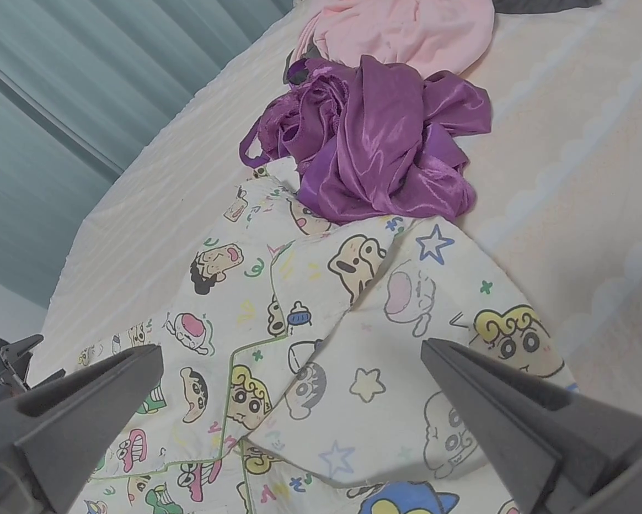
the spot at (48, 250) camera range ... 145.5 centimetres
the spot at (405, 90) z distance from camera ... 20.0 centimetres
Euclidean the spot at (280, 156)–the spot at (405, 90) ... 16.5 centimetres
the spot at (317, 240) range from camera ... 20.8 centimetres
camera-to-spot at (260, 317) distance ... 23.3 centimetres
